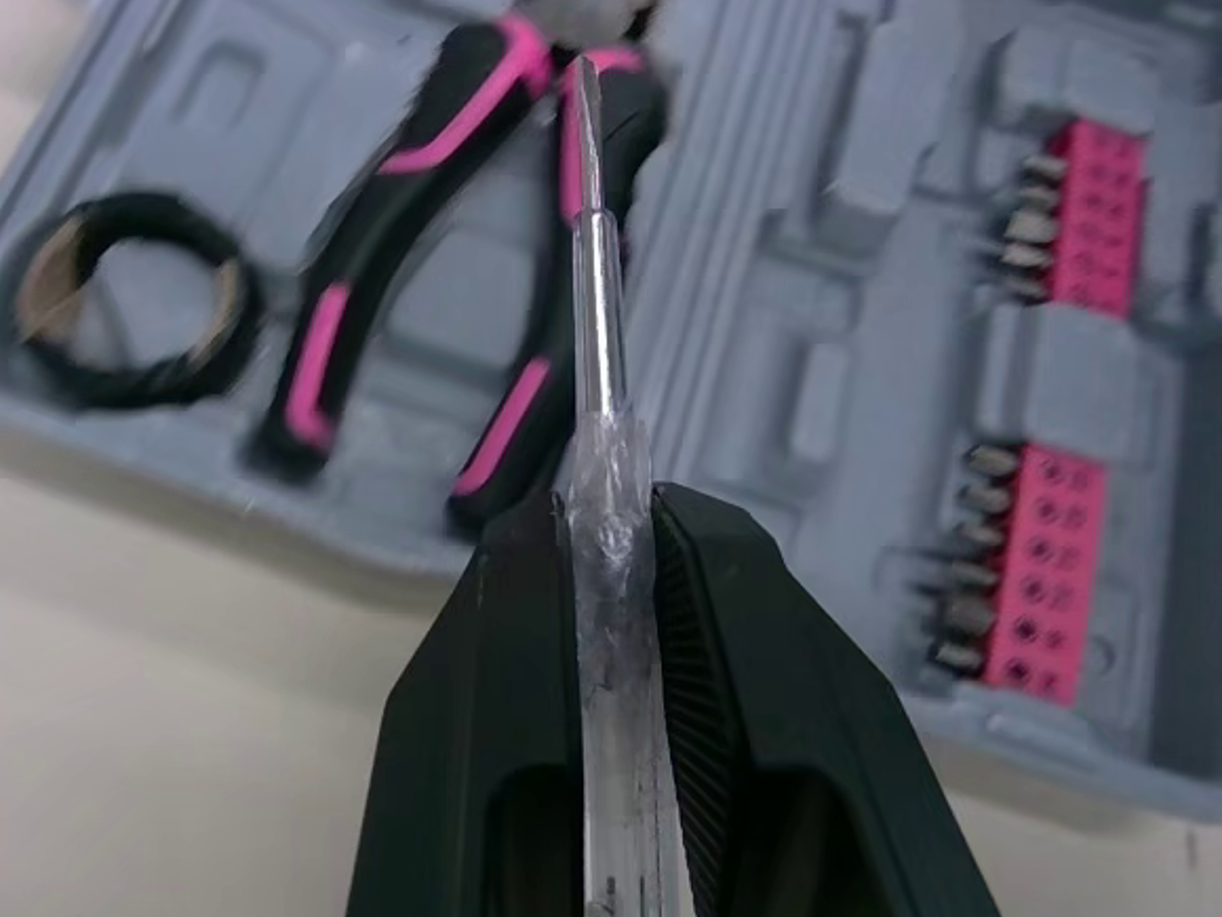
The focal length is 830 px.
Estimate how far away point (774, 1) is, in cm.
17.1
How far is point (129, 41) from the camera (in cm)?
15.6
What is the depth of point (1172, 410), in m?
0.167
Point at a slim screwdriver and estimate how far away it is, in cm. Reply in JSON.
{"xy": [588, 317], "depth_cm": 11.8}
